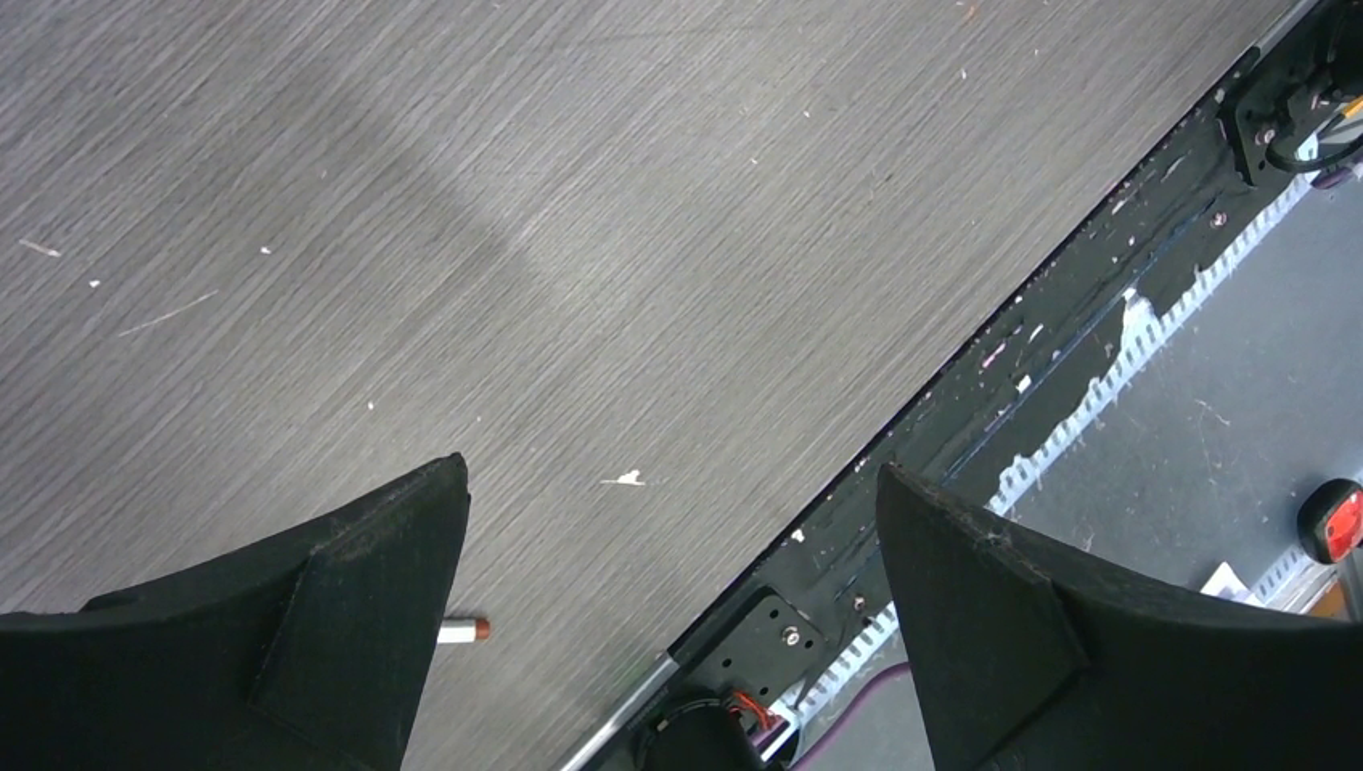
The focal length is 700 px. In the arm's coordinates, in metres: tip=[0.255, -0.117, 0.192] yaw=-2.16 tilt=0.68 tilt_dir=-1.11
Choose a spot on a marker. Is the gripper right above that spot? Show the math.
Marker: pixel (462, 630)
Where the gripper would land: (525, 319)
Offset right in the image ≈ -0.040 m
Offset up in the image ≈ -0.151 m
Image right, in the arm's axes = (cos(yaw), sin(yaw)) = (cos(-2.16), sin(-2.16)) = (-0.556, -0.831)
Image up, in the arm's axes = (-sin(yaw), cos(yaw)) = (0.831, -0.556)
Move = offset right × image right + offset up × image up = -0.040 × (-0.556, -0.831) + (-0.151) × (0.831, -0.556) = (-0.103, 0.117) m
Goal = tip + move = (0.255, -0.117) + (-0.103, 0.117) = (0.152, 0.000) m
Length of the move = √((-0.103)² + 0.117²) = 0.156 m
Lined up (within 0.02 m)? 0.156 ≥ 0.02, so no
